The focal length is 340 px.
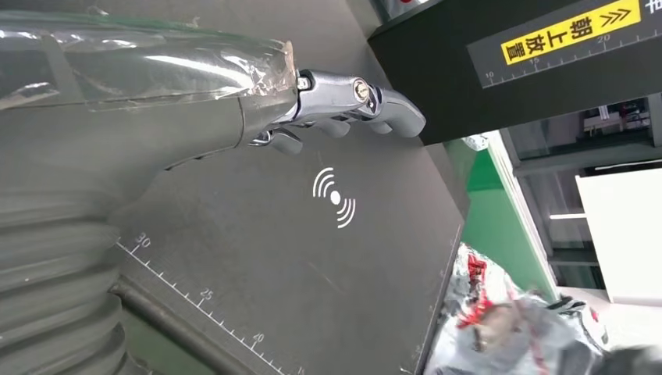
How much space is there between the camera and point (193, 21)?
20.3 cm

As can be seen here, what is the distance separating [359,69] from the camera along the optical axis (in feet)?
1.058

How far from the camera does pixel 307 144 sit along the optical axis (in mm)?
262
